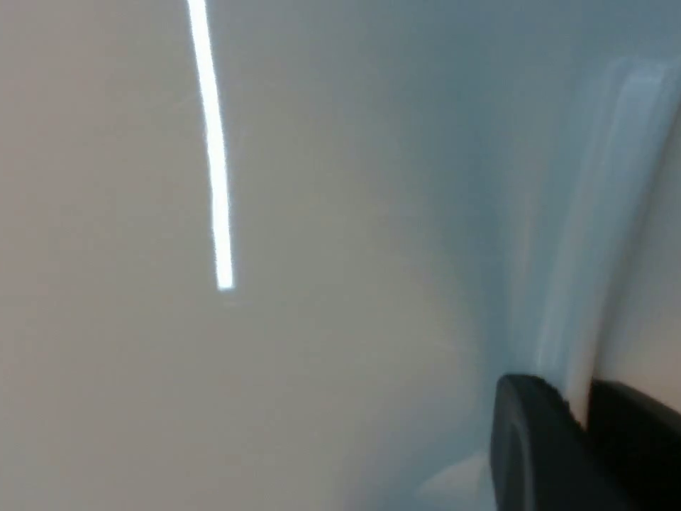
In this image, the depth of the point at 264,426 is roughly 14.9 cm.
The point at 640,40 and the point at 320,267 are 7.8 cm apart.
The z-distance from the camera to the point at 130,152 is 13.9 cm.
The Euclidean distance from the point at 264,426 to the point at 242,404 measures 0.7 cm.
